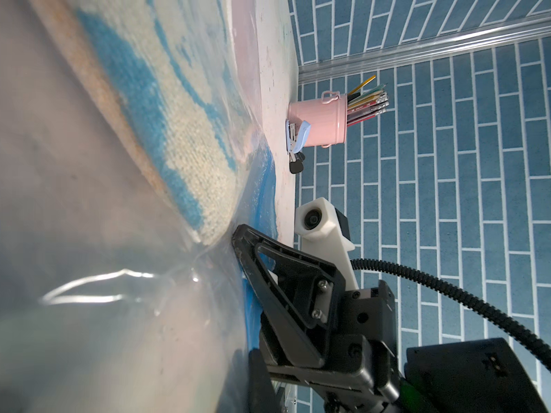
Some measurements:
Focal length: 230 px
Prompt: If you stretched a string from point (416, 153) straight to point (258, 322), how long would it be, in m? Use a full sentence.
Response: The direct distance between point (416, 153) and point (258, 322) works out to 0.636m.

Prompt: Camera-to-point (258, 322) range, in m? Use a full sentence.
Response: In camera coordinates, point (258, 322) has a depth of 0.157m.

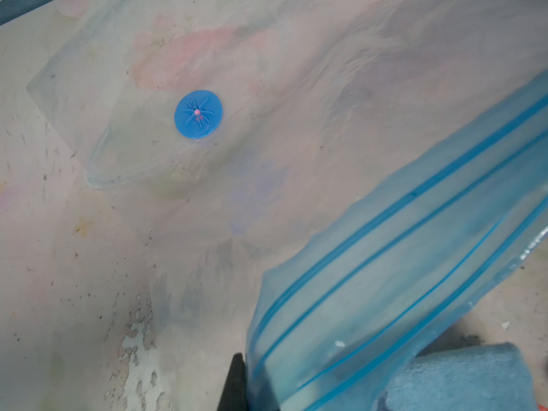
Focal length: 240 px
Prompt: If you stretched a string from point (75, 120) straight to point (38, 294), how long would it be, in m? Use a full sentence.
Response: The direct distance between point (75, 120) and point (38, 294) works out to 0.186m.

Prompt: Camera-to-point (50, 118) range, in m? Use a full sentence.
Response: In camera coordinates, point (50, 118) has a depth of 0.264m.

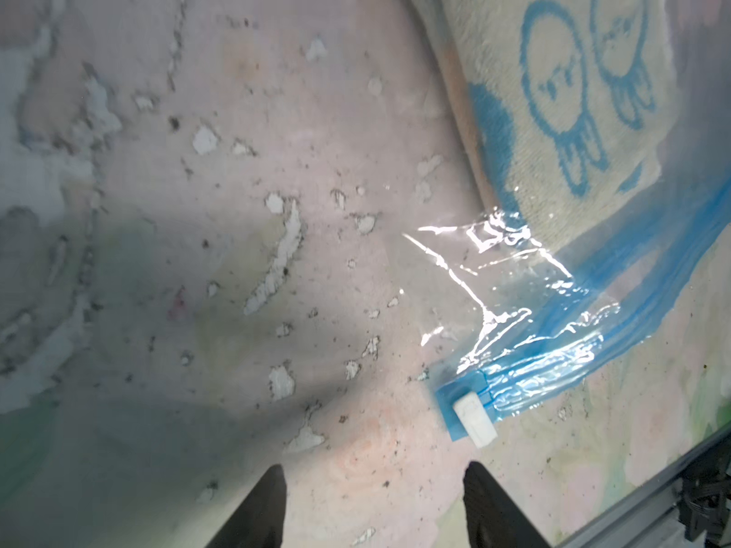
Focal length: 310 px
Prompt: If you stretched a string from point (592, 307) straight to point (663, 370), how long would it be, in m? Use a full sentence.
Response: The direct distance between point (592, 307) and point (663, 370) works out to 0.125m.

Prompt: Camera-to-point (592, 307) range, in m? Use a full sentence.
Response: In camera coordinates, point (592, 307) has a depth of 0.185m.

